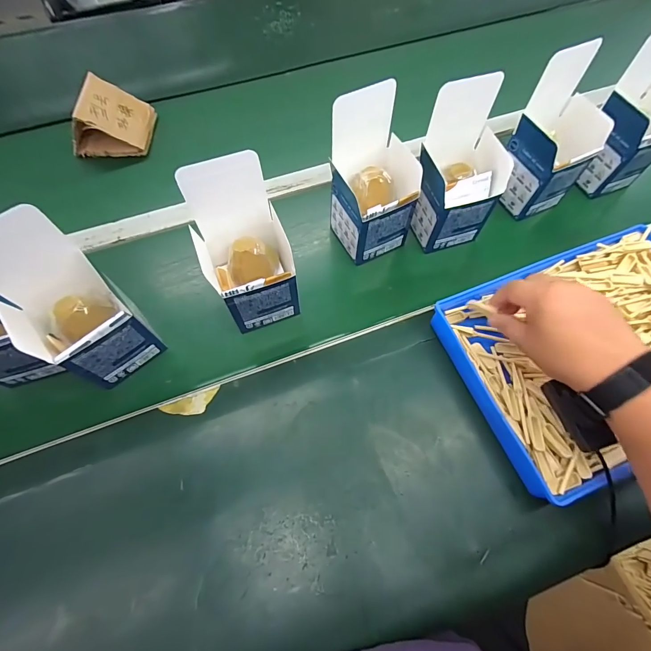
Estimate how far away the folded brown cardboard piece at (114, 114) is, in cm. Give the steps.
Edges: (91, 72), (91, 157)
Real size ~ 13.9 cm
Size in pixels = 157 - 72 = 85 px
Focal length ~ 350 px
Depth = focal length * real size / size in pixels = 350 * 13.9 / 85 = 57.2 cm
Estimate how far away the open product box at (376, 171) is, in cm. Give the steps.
Edges: (375, 84), (375, 258)
Real size ~ 21.8 cm
Size in pixels = 258 - 84 = 174 px
Depth = focal length * real size / size in pixels = 350 * 21.8 / 174 = 43.9 cm
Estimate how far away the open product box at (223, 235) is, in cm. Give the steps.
Edges: (215, 158), (266, 325)
Real size ~ 19.4 cm
Size in pixels = sqrt((266 - 215)**2 + (325 - 158)**2) = 175 px
Depth = focal length * real size / size in pixels = 350 * 19.4 / 175 = 38.8 cm
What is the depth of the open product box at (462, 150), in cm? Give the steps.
Edges: (479, 74), (455, 246)
Real size ~ 22.1 cm
Size in pixels = sqrt((479 - 455)**2 + (246 - 74)**2) = 174 px
Depth = focal length * real size / size in pixels = 350 * 22.1 / 174 = 44.5 cm
